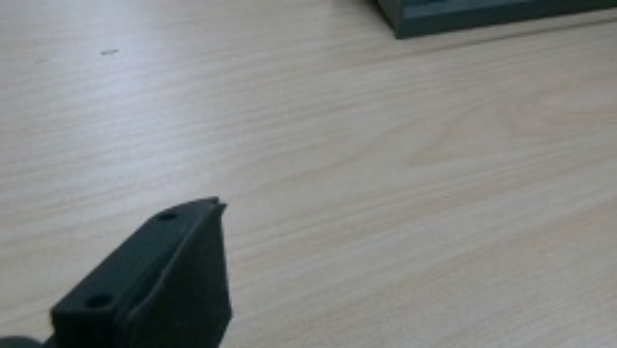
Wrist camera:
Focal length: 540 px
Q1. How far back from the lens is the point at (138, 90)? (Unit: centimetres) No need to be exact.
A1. 28 centimetres

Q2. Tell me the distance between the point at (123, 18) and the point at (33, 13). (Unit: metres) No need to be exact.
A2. 0.05 metres

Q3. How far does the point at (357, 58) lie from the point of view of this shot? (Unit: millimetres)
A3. 309 millimetres

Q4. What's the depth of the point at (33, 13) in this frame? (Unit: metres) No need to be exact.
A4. 0.35 metres

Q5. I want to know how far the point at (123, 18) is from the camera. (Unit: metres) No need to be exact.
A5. 0.35 metres

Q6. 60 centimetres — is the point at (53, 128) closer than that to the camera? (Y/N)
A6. Y

